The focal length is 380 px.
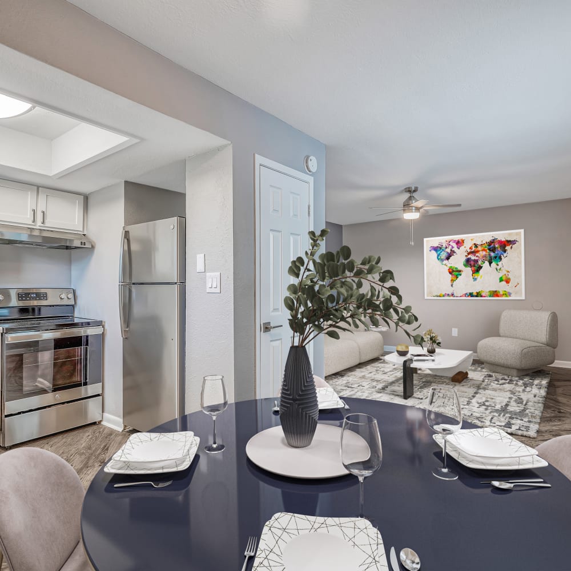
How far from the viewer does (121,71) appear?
187cm

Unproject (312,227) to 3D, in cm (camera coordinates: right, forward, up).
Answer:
(23, 322, 49)

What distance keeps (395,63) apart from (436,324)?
5290mm

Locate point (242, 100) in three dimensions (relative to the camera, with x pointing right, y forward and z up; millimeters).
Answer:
(-285, 2531, 1223)

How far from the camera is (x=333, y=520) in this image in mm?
735

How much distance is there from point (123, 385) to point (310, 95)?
276cm

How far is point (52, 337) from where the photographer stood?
10.4 feet

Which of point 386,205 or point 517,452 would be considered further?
point 386,205

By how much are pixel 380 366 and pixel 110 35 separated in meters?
5.09

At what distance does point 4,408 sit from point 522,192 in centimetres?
615

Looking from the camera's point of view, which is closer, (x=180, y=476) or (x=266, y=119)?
(x=180, y=476)

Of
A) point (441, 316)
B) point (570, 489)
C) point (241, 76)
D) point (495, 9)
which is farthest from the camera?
point (441, 316)

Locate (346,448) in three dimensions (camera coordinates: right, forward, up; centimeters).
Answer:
(12, 78, -33)

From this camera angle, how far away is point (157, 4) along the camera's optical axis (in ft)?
5.47

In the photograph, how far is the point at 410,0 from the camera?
1.69 meters

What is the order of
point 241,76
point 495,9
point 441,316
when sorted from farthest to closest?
point 441,316 > point 241,76 > point 495,9

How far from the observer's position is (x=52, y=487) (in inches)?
42.4

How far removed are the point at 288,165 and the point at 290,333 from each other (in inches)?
50.7

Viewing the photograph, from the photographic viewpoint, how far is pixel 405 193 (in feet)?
17.0

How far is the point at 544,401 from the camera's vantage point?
394 centimetres

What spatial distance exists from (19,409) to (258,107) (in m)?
2.91

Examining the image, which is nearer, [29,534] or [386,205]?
[29,534]

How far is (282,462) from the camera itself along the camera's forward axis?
0.99 metres
